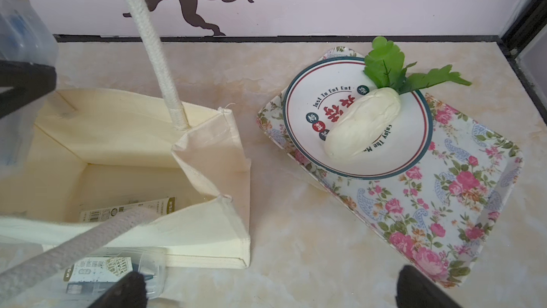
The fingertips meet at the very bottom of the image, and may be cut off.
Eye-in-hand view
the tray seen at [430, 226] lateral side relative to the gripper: Right.
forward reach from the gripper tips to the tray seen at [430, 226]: 17 cm.
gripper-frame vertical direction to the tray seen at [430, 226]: Down.
